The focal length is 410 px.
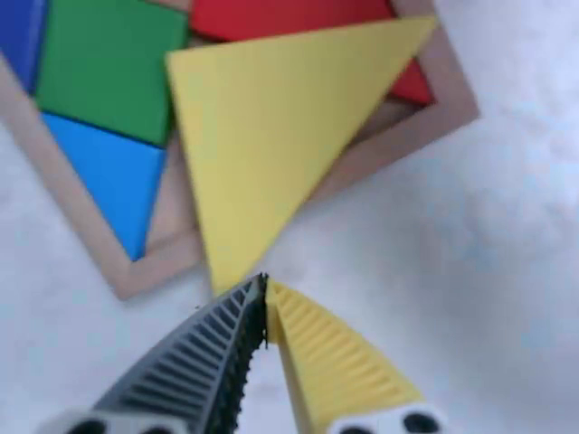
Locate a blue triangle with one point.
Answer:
(109,177)

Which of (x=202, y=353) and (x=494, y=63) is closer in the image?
(x=202, y=353)

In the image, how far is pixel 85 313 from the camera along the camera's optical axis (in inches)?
5.27

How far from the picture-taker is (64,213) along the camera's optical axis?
0.400ft

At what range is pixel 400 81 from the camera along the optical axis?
0.114m

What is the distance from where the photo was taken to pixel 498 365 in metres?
0.136

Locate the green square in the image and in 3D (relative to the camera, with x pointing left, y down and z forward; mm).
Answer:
(109,62), at (49, -43, 112)

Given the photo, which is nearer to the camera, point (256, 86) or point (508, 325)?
point (256, 86)

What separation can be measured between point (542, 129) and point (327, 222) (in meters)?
0.070

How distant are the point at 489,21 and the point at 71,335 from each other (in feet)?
0.531

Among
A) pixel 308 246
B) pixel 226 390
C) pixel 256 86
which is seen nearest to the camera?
pixel 226 390

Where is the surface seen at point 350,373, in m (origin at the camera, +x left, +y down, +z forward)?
(-0.013, 0.033, 0.088)

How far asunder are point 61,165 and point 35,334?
59 millimetres

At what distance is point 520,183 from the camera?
0.126 meters

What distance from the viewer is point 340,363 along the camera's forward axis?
91 millimetres

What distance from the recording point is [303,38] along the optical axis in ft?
0.339

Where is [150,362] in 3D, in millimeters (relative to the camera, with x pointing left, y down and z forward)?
(30, 31, 89)

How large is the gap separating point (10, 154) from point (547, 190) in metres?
0.165

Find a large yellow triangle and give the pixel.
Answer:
(271, 127)

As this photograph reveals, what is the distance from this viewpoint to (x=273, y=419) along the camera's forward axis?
5.51 inches
